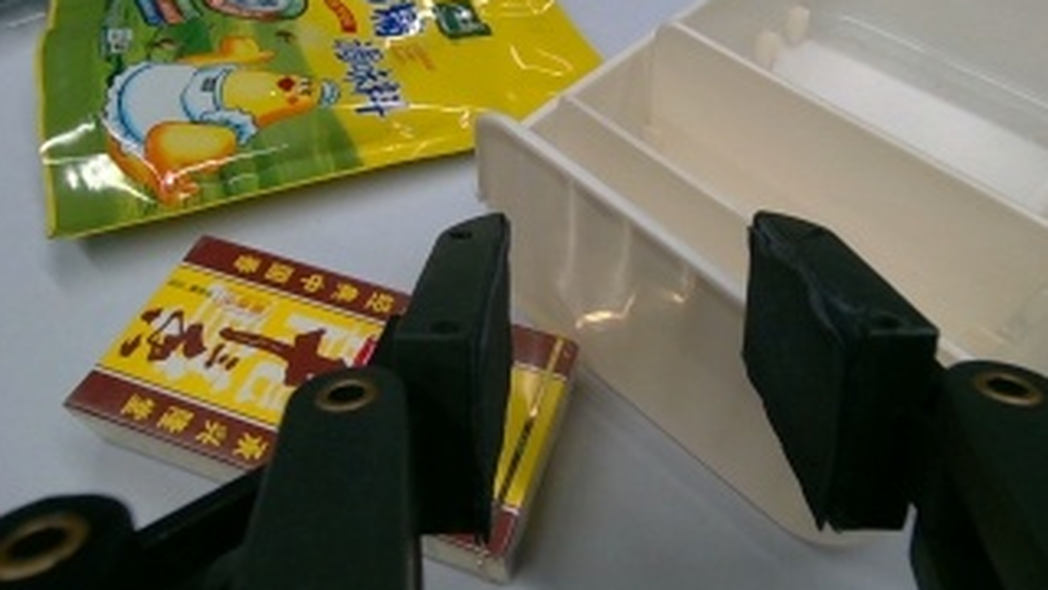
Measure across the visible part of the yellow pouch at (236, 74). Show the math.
Actual span ≈ 20.2 cm
Endpoints: (40, 117), (559, 6)
Span in the image = √((559 − 40)² + (117 − 6)²) = 531 px
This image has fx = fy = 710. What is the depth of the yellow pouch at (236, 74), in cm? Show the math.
Distance = focal length × actual span / span in the image = 710 × 20.2 / 531 = 27.0 cm
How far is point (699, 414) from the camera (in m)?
0.171
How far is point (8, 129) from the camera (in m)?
0.273
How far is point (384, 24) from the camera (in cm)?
30.6
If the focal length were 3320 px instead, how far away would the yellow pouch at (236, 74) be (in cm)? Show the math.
Distance = focal length × actual span / span in the image = 3320 × 20.2 / 531 = 126.3 cm
